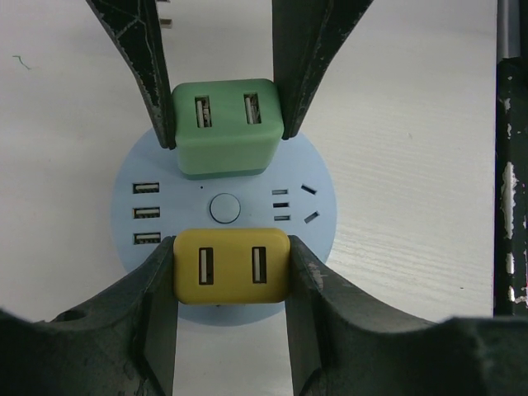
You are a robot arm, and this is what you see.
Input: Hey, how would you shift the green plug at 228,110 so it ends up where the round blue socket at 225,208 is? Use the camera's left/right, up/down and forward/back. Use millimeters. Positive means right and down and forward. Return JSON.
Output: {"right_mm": -3, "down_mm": 36, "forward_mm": 41}
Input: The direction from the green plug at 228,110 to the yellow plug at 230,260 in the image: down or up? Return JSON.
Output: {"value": "down"}
